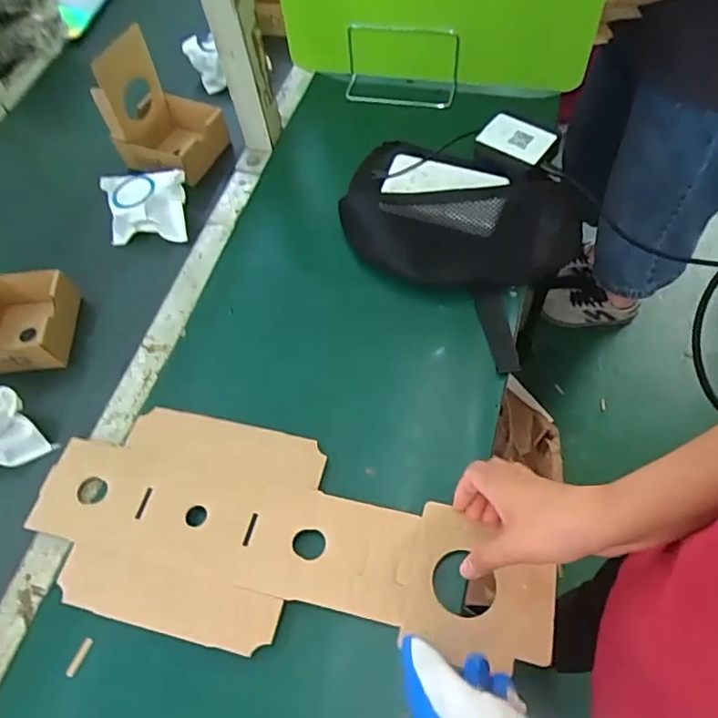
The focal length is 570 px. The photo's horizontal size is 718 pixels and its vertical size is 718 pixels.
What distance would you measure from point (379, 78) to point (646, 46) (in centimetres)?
36.1

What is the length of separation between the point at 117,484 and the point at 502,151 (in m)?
0.55

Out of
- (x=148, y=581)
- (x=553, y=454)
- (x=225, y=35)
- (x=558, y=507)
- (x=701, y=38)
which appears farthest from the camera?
(x=553, y=454)

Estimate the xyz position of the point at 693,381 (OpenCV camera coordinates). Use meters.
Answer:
(0.764, 0.051, 1.296)

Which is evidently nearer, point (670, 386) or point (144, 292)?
point (144, 292)

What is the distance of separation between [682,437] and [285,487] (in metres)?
1.08

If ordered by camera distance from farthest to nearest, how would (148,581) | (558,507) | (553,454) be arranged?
(553,454) → (148,581) → (558,507)

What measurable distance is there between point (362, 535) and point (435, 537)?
0.06 meters

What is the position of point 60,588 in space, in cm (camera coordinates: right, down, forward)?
(-25.9, 19.9, 49.4)

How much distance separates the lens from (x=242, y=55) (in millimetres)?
657

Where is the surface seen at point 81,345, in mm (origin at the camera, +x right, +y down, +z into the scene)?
(-330, -16, 675)

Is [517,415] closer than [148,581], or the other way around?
[148,581]

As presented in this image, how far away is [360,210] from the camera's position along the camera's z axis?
2.113 feet

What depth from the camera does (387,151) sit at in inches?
27.44

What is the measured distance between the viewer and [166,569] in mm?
487

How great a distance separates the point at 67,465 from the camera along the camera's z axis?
0.56 meters

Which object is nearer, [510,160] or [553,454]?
[510,160]

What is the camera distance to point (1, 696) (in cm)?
47.0

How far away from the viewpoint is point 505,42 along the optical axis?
1.989 ft

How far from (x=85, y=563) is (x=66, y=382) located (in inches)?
9.02

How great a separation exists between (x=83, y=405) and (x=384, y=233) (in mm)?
392

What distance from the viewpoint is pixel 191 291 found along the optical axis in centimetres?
66.6

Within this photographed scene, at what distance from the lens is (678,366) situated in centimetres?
132.5
